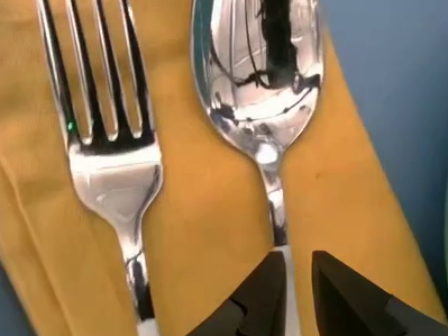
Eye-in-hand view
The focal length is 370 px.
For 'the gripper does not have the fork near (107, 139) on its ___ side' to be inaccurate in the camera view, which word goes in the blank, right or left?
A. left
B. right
A.
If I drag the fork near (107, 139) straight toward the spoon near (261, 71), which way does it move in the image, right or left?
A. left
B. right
B.
